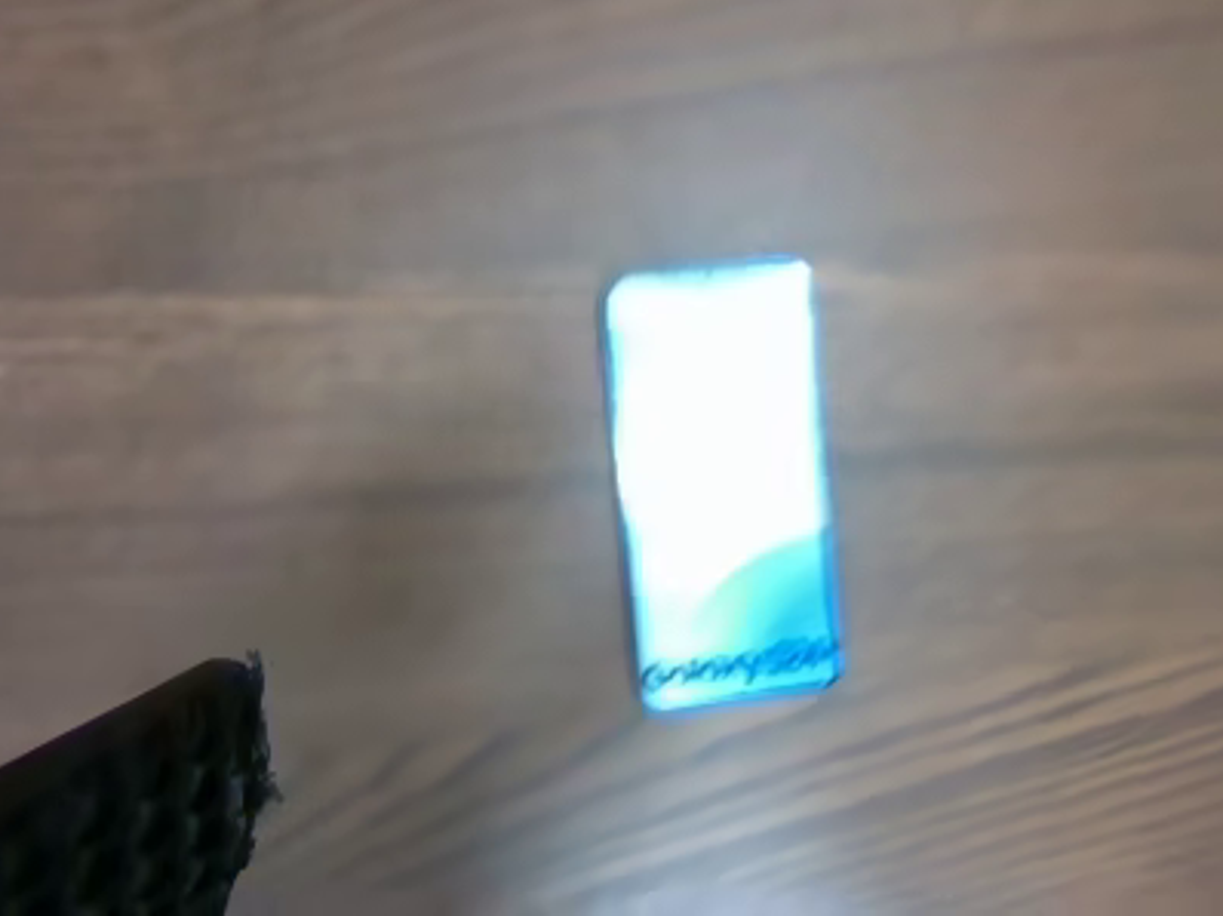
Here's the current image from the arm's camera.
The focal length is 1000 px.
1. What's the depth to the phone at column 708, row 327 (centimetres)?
Looks like 37.7 centimetres.
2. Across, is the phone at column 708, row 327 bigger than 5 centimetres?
yes
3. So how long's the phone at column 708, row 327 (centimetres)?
About 16.2 centimetres, I think.
